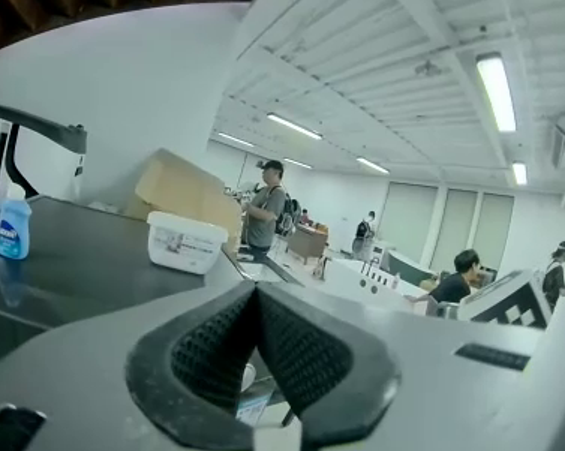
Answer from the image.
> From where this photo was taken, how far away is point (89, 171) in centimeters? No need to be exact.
112 centimeters
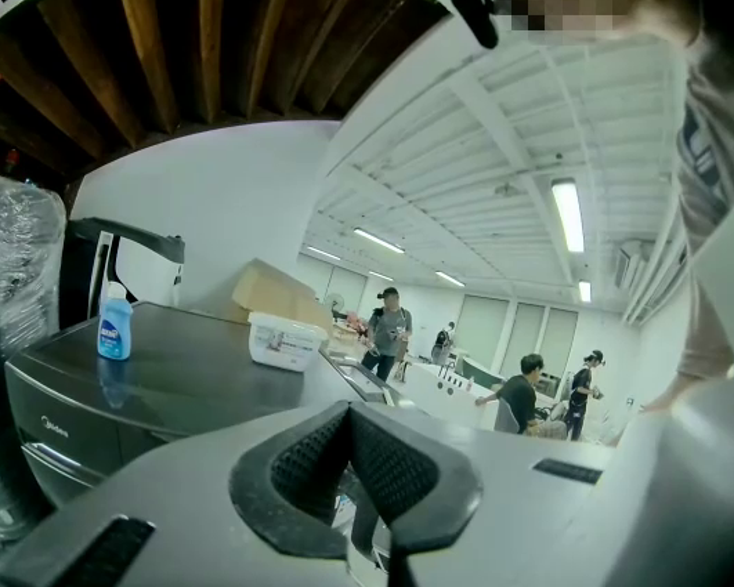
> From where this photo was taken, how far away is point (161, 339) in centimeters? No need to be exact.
30 centimeters
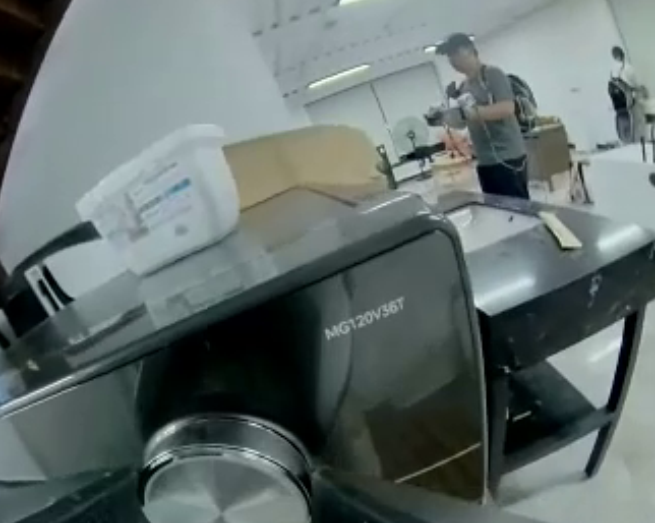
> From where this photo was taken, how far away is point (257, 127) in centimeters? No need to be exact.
147 centimeters
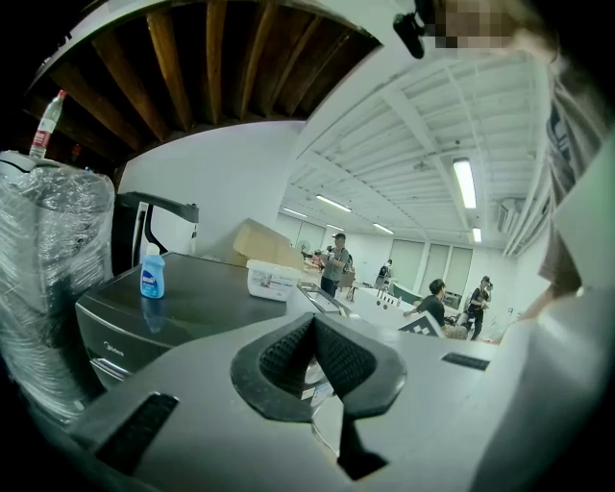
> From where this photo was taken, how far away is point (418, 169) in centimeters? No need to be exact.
134 centimeters
